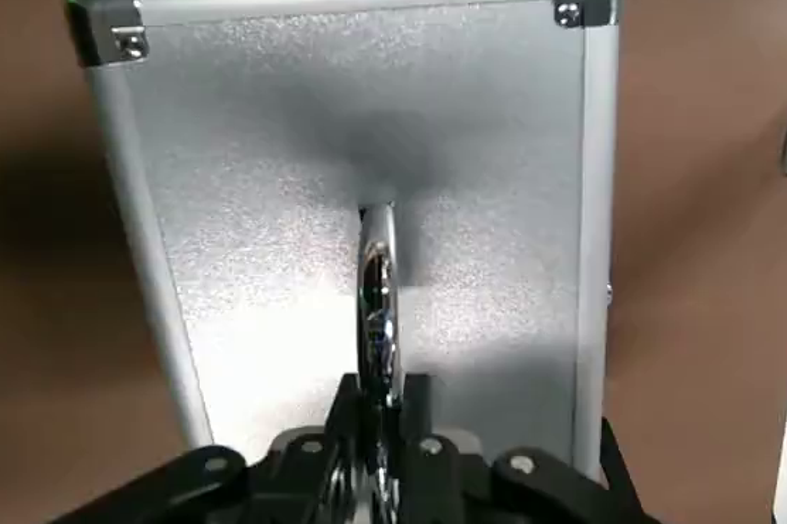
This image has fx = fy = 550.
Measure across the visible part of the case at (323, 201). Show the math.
Actual size ≈ 15.2 cm
Opposite edges: (117, 194), (608, 213)
Size in pixels = √((608 - 117)² + (213 - 194)²) = 491 px
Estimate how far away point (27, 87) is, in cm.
28.0
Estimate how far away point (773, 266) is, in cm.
42.5
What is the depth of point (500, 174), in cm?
17.3
